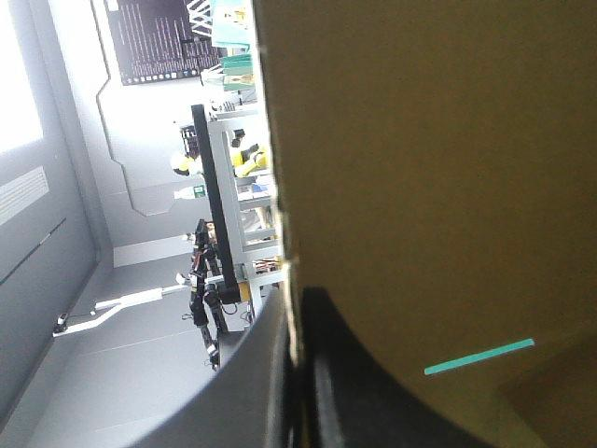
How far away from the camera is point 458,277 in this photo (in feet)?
0.571

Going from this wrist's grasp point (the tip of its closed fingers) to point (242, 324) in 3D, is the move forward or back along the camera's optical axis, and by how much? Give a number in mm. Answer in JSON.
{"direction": "forward", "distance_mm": 2085}

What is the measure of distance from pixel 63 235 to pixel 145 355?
5.221ft

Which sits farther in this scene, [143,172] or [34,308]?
[143,172]

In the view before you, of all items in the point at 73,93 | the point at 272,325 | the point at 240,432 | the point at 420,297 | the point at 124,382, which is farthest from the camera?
the point at 73,93

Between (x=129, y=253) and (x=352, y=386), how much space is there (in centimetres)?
557.4

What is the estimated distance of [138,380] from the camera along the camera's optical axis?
11.670 feet

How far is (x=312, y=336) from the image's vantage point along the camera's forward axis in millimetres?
92

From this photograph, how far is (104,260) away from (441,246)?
5587 mm

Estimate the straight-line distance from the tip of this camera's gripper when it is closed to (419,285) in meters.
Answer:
0.067

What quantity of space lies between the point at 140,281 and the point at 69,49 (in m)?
2.445

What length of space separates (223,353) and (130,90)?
358.8cm

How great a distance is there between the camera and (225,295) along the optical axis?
204.9cm

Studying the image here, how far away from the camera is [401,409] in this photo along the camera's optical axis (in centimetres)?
6.7

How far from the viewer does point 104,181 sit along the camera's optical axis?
502.4 cm

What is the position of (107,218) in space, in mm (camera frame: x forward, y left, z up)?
(5175, 2086, -200)

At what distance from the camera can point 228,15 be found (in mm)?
2658

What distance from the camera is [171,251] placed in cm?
528.8

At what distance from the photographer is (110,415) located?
3275mm

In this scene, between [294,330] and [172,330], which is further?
[172,330]

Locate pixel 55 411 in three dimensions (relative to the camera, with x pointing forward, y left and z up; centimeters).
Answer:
(342.4, 175.6, -154.6)

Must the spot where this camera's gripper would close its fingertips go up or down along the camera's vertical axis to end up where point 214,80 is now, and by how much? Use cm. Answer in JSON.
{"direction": "up", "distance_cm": 85.6}

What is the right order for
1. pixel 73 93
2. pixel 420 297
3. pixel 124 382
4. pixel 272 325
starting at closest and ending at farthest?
pixel 272 325 → pixel 420 297 → pixel 124 382 → pixel 73 93

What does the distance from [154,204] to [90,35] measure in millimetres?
1817

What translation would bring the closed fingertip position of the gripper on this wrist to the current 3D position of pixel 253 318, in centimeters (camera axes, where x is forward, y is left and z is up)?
(201.5, 19.3, -51.4)

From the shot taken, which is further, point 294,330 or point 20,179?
point 20,179

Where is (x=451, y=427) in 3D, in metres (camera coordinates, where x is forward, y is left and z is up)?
(0.062, -0.021, -0.030)
